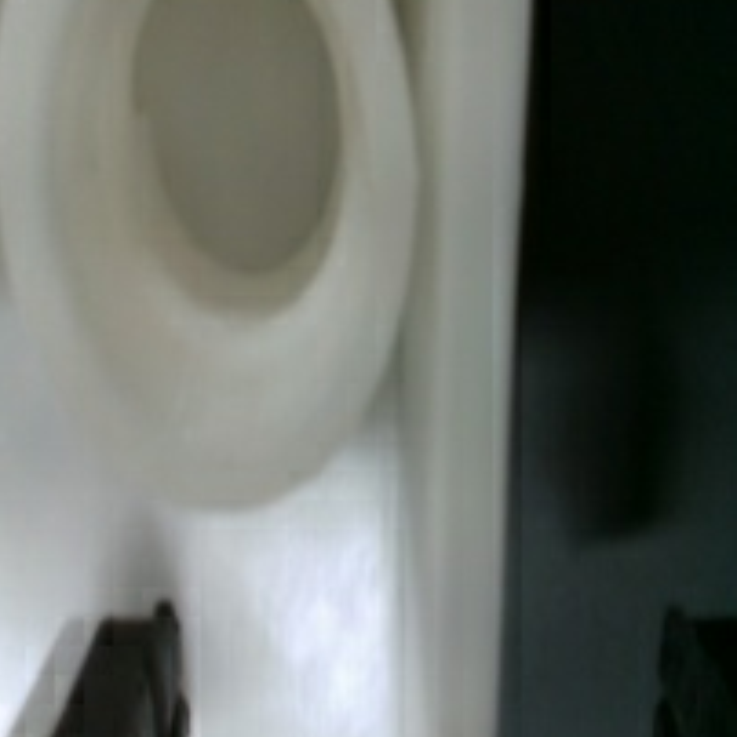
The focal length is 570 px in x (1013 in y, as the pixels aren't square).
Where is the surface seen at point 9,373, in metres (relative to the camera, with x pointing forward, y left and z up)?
(0.080, 0.049, 0.000)

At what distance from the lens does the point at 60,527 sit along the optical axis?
8.6cm

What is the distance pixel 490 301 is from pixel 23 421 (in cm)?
6.6

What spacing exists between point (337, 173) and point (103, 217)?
29 millimetres

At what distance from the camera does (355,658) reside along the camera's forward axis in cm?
9.6

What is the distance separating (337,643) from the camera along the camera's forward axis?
9.5cm

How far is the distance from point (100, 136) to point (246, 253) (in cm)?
2.0

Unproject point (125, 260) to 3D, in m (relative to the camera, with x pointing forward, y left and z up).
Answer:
(0.072, 0.030, 0.008)

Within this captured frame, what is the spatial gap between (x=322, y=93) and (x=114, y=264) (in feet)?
0.095

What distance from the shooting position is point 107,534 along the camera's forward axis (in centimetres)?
8.7

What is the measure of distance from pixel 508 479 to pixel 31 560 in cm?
7.4

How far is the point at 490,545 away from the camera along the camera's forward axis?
82 mm

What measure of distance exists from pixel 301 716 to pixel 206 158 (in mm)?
54

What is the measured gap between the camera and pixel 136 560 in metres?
0.088

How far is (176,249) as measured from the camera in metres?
0.078

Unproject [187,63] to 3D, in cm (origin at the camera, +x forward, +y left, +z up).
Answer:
(7.5, 2.3, 2.2)

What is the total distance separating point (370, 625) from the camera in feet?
0.312

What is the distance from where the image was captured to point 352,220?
0.076 metres
